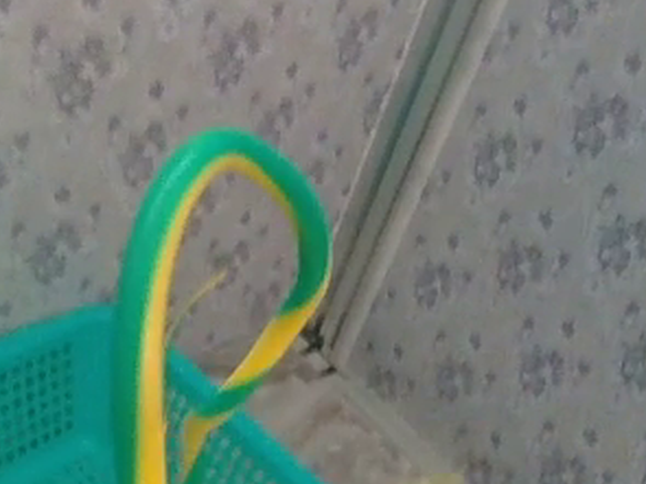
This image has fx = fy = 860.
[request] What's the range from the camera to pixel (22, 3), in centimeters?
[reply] 42.0 centimeters
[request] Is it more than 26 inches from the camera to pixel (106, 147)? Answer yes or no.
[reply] no
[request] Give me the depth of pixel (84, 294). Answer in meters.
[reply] 0.589 meters
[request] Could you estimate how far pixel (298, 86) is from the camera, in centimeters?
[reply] 62.0 centimeters
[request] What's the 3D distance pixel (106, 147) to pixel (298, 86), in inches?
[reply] 6.3 inches
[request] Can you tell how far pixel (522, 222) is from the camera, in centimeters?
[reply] 69.4 centimeters
